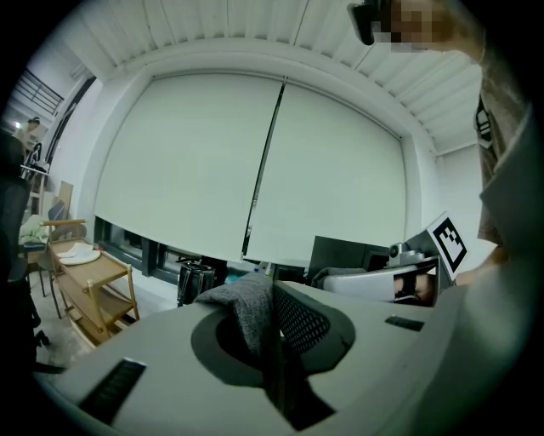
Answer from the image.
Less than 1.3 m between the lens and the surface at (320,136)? Yes.
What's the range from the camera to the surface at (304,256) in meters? 0.912 m.
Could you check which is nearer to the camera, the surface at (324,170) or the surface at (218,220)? The surface at (218,220).
